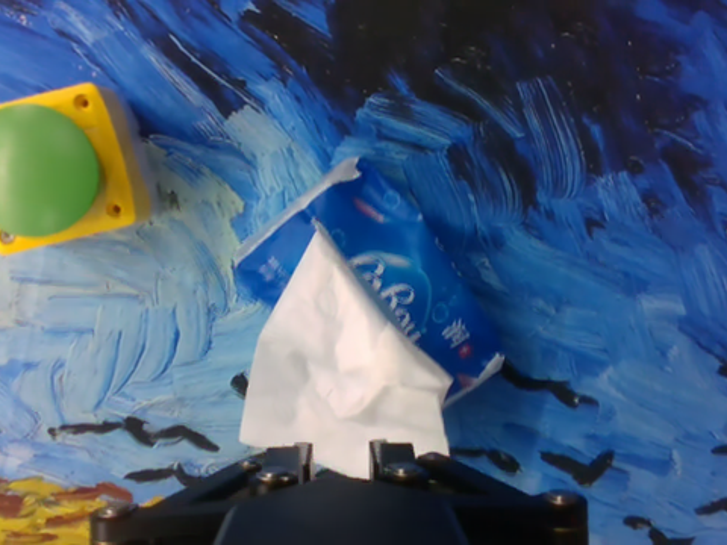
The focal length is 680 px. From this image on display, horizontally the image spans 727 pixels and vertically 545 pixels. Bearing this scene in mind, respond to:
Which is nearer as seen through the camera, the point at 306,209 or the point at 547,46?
the point at 306,209

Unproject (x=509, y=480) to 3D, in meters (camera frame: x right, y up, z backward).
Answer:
(0.091, -0.130, -0.433)

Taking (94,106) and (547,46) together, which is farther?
(547,46)

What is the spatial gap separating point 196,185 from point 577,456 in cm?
28.8

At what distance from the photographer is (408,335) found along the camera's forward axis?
1.169 ft

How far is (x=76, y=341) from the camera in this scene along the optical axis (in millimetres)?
399

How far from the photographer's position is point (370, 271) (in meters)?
0.35

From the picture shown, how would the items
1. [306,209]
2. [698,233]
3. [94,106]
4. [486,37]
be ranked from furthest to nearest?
[698,233]
[486,37]
[306,209]
[94,106]

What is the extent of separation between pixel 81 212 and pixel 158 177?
8.7cm

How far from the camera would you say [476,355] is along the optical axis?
37.9cm

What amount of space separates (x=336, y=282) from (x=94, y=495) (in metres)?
0.21

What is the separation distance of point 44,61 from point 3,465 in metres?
0.24

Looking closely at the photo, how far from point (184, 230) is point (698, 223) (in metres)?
0.31

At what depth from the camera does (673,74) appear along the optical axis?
412 millimetres

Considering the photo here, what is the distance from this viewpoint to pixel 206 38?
0.39 meters

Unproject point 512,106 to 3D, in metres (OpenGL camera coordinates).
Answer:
(0.088, 0.098, -0.405)

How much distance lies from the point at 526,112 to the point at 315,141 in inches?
4.95

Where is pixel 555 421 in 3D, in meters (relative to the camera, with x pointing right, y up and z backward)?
(0.119, -0.093, -0.431)

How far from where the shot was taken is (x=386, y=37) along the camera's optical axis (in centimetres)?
39.4

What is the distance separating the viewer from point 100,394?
0.40m

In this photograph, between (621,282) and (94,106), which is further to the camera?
(621,282)

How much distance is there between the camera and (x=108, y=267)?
1.298 ft

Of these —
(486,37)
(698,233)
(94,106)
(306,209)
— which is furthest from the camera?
(698,233)
